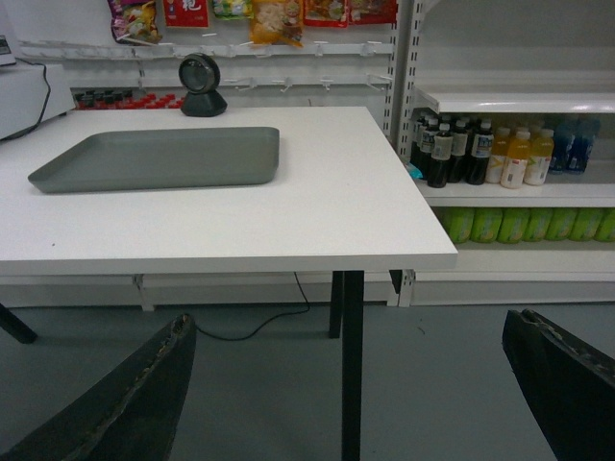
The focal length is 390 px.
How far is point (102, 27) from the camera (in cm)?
129.3
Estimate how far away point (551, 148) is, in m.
1.26
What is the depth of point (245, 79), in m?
1.38
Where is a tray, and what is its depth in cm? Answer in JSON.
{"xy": [248, 156], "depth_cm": 66.0}
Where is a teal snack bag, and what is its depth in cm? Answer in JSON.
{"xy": [487, 218], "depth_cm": 142.9}
